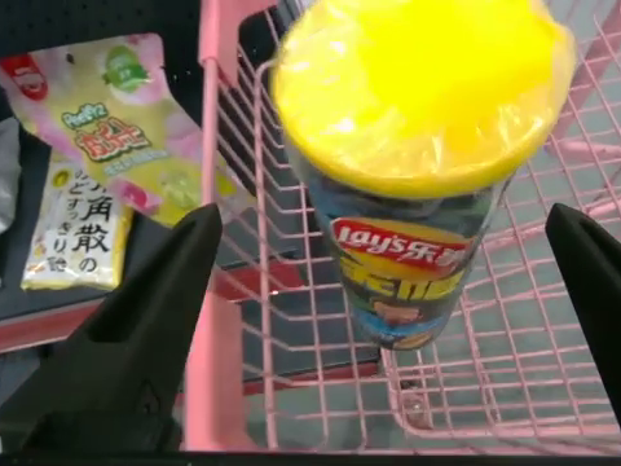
The can at x=415, y=194 appears at a camera distance of 9.1 cm.
The camera is separated from the spot at pixel x=481, y=118 by 8.6 cm.
Judging by eye, the spot at pixel x=168, y=158 is 39.5 cm from the camera.
The estimated depth of the spot at pixel x=67, y=302 from the camera is 50.8 cm.
The spot at pixel x=404, y=74 lies at roughly 9.4 cm from the camera.
From the spot at pixel x=168, y=158 to the can at x=415, y=194 it is 34.4 cm.
